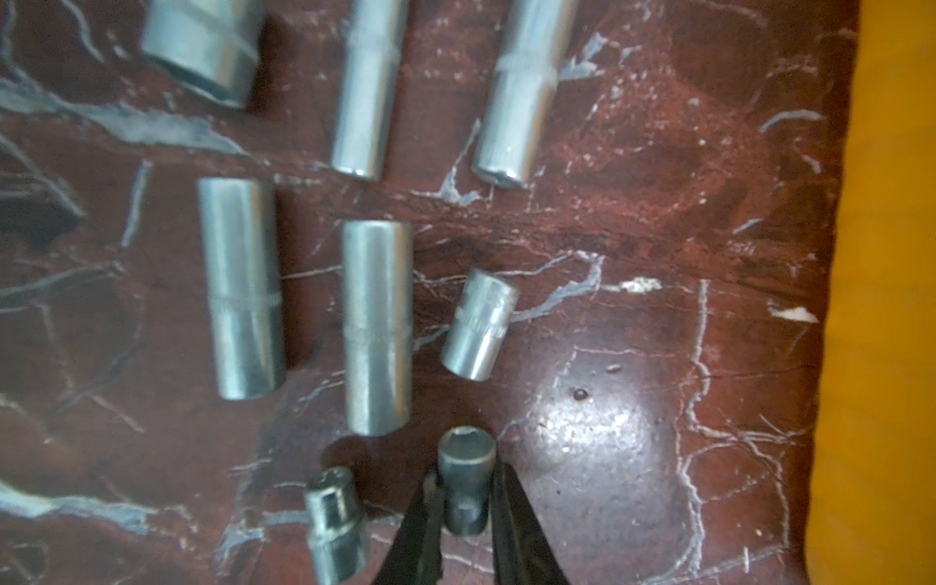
Q1. Where along the depth axis is the short socket seen at (489, 295), counting from the camera?
A. 7 in B. 15 in C. 3 in
A1. C.

Q2. Let me know the length of the short socket seen at (489, 295). Roughly is fine.
A2. 1 in

Q3. More than 0.9 in wide: is that true of the short socket seen at (489, 295)?
A. No B. Yes
A3. A.

